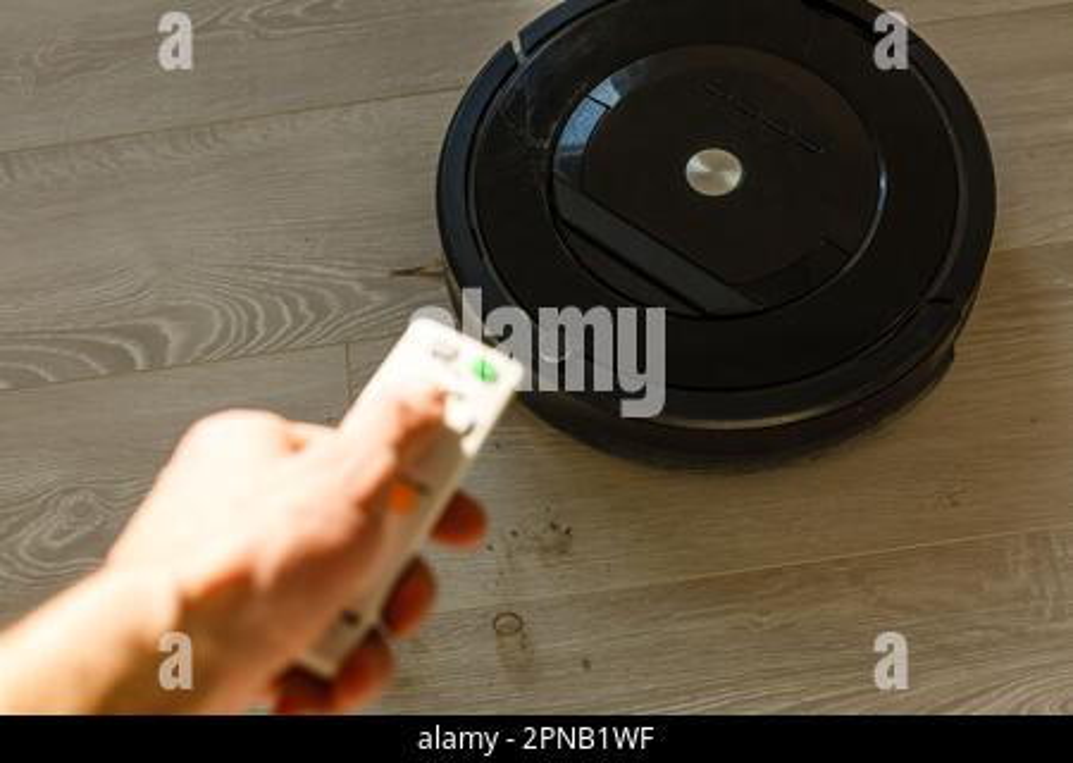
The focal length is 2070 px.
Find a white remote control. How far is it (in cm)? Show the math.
Pixel: (430, 473)
Opposite edges: (330, 678), (473, 339)
Span in the image = sqrt((473 - 330)**2 + (678 - 339)**2) = 368 px
True span ~ 12.5 cm
Distance from the camera = focal length * true span / span in the image = 2070 * 12.5 / 368 = 70.3 cm
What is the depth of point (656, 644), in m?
0.889
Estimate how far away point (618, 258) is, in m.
0.913
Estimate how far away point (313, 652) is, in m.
0.686
